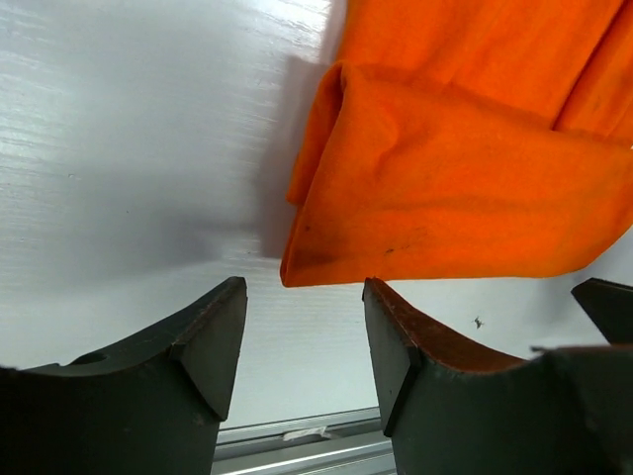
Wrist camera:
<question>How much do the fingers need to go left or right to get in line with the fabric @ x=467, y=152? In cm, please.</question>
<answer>Right by 6.4 cm.</answer>
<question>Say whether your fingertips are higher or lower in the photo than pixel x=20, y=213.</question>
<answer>Lower.</answer>
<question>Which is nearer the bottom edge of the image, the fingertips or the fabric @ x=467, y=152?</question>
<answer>The fingertips.</answer>
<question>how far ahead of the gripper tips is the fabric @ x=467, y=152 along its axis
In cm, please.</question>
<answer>4.1 cm.</answer>
